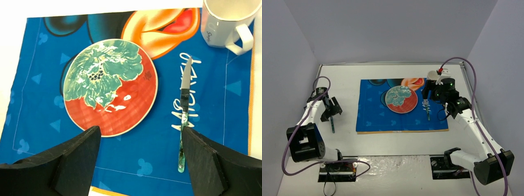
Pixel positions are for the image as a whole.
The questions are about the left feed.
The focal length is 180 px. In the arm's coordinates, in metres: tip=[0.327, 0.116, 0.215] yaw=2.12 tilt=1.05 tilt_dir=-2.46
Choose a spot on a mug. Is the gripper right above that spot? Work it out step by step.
Mug: pixel (228, 20)
Where the gripper would land: (165, 133)
Error right in the picture ≈ 0.105 m
Error up in the picture ≈ 0.161 m
Picture right, in the arm's axes = (cos(yaw), sin(yaw)) = (cos(2.12), sin(2.12)) = (-0.522, 0.853)
Picture up, in the arm's axes = (-sin(yaw), cos(yaw)) = (-0.853, -0.522)
Move = error right * picture right + error up * picture up = 0.105 * (-0.522, 0.853) + 0.161 * (-0.853, -0.522) = (-0.192, 0.006) m
Target = tip + move = (0.327, 0.116) + (-0.192, 0.006) = (0.135, 0.122) m
Length of the move = sqrt((-0.192)^2 + 0.006^2) = 0.192 m
Lined up (within 0.02 m)? 0.192 >= 0.02, so no
